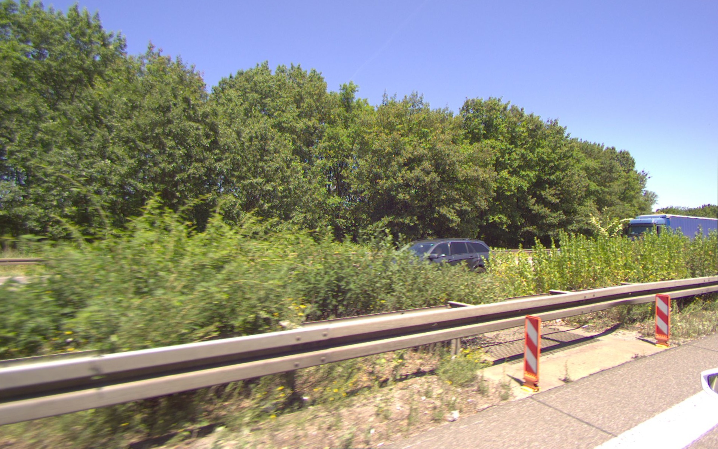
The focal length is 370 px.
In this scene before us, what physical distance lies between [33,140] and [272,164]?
1511 cm

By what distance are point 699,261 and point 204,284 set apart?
9507 mm

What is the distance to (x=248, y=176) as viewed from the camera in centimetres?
3092

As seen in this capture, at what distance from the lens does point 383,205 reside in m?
43.2

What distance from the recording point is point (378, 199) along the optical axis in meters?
42.0

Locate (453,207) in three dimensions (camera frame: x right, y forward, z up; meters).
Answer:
(9.99, 40.32, 2.08)

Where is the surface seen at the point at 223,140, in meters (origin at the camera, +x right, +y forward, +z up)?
(-9.53, 25.46, 5.79)

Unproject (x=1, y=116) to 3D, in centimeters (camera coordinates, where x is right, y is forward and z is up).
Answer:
(-2295, 2344, 675)

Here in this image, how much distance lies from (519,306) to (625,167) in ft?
297

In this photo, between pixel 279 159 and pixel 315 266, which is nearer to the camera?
pixel 315 266

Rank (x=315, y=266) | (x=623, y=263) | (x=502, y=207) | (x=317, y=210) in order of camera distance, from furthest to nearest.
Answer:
(x=502, y=207)
(x=317, y=210)
(x=623, y=263)
(x=315, y=266)

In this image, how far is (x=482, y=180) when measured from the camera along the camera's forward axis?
42888 millimetres

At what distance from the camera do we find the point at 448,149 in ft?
130

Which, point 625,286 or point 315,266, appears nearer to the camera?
point 315,266

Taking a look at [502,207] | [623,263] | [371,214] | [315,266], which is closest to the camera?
[315,266]

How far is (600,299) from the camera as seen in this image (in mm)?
5180

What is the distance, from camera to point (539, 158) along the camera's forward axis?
54876 mm

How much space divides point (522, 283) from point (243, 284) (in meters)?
5.58

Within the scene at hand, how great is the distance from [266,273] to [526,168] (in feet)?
165

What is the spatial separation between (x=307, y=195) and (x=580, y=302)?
32.0 meters

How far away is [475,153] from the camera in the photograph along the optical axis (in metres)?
41.9

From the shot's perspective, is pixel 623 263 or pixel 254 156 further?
pixel 254 156

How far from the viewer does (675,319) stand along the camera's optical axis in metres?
5.37
